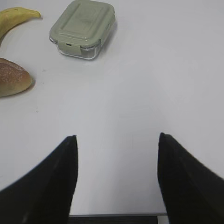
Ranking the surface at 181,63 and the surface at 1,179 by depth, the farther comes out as the surface at 181,63.
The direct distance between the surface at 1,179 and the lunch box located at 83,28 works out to 291 mm.
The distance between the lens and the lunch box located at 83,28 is 434 mm.
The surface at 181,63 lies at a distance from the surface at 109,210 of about 303 mm.
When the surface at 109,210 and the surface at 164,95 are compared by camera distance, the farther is the surface at 164,95.
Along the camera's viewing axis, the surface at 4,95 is 407 mm out.
